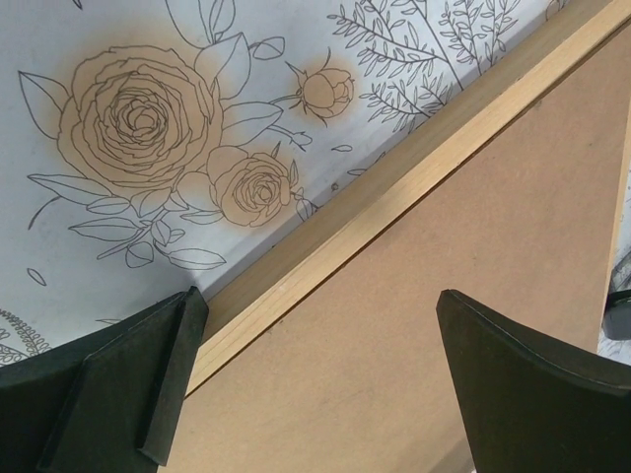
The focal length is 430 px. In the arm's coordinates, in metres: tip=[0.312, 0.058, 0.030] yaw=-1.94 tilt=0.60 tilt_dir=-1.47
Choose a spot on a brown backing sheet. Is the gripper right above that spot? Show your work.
Brown backing sheet: pixel (331, 399)
Going straight down, the gripper lands at: (300, 275)
Error right in the image: about 0.014 m
Error up in the image: about -0.087 m
Image right, in the arm's axes = (cos(yaw), sin(yaw)) = (cos(-1.94), sin(-1.94)) = (-0.361, -0.933)
Image up, in the arm's axes = (-sin(yaw), cos(yaw)) = (0.933, -0.361)
Move = error right * image right + error up * image up = 0.014 * (-0.361, -0.933) + (-0.087) * (0.933, -0.361) = (-0.086, 0.018) m
Target = tip + move = (0.312, 0.058) + (-0.086, 0.018) = (0.226, 0.076) m
Length of the move = sqrt((-0.086)^2 + 0.018^2) = 0.088 m
Lined up (within 0.02 m)? 0.088 >= 0.02, so no
